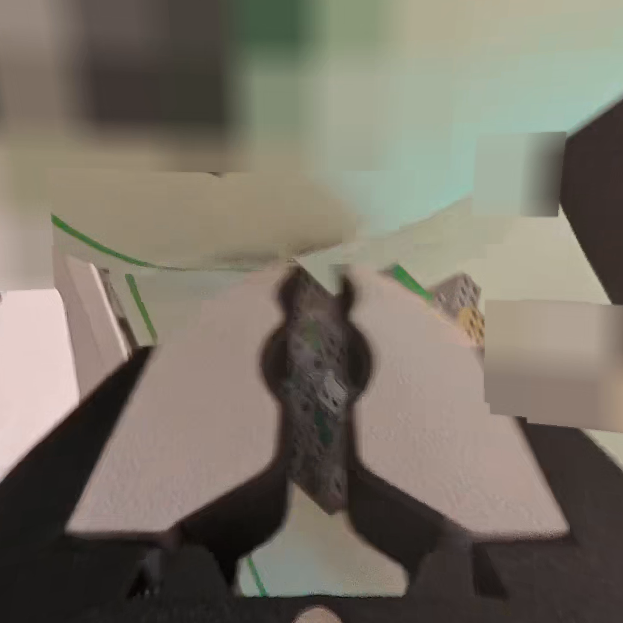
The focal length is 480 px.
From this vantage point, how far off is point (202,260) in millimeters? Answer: Roughly 130 millimeters.
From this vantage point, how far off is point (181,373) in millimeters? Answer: Roughly 89 millimeters.
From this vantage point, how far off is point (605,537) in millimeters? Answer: Roughly 63 millimeters.
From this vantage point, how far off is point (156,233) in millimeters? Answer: Roughly 118 millimeters.
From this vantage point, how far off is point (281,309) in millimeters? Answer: Roughly 107 millimeters.
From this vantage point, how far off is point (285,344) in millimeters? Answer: Roughly 104 millimeters.
